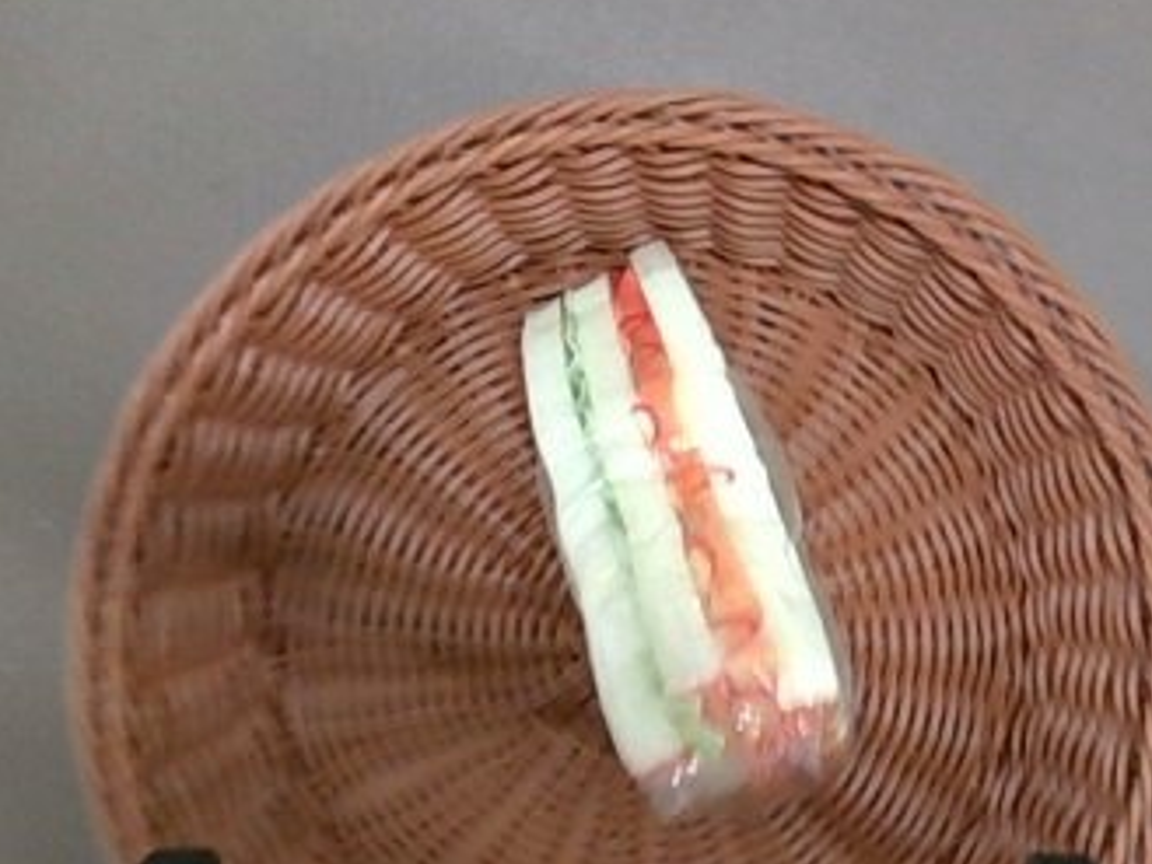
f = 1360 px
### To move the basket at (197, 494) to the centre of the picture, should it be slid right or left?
right

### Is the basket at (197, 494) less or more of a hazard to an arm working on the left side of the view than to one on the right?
more

